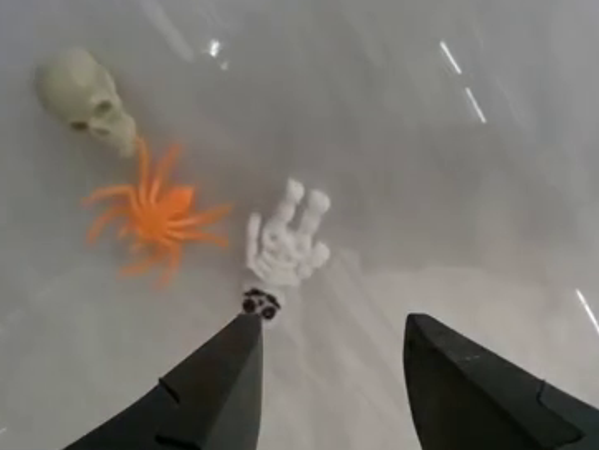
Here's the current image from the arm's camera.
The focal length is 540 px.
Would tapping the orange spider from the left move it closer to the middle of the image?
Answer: Yes
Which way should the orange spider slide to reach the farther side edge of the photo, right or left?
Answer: Right
